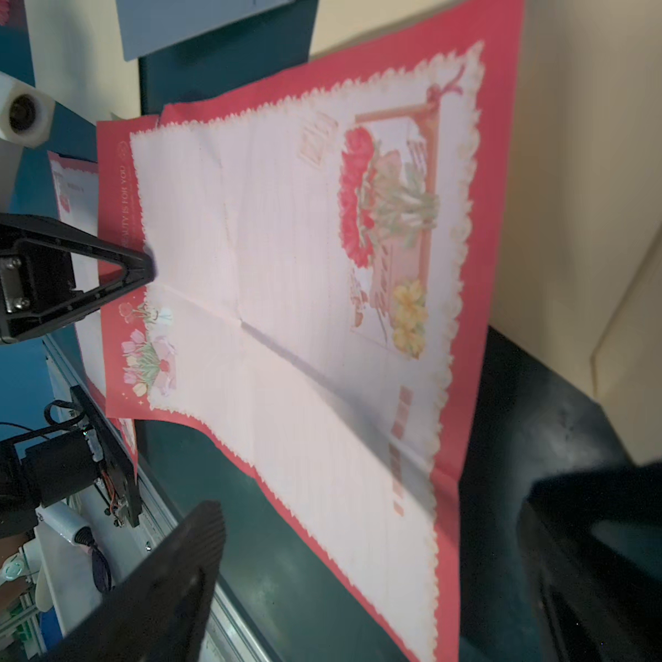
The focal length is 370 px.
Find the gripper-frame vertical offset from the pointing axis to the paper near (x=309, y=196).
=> 0.066 m up
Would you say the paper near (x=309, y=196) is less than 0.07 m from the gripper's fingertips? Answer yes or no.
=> No
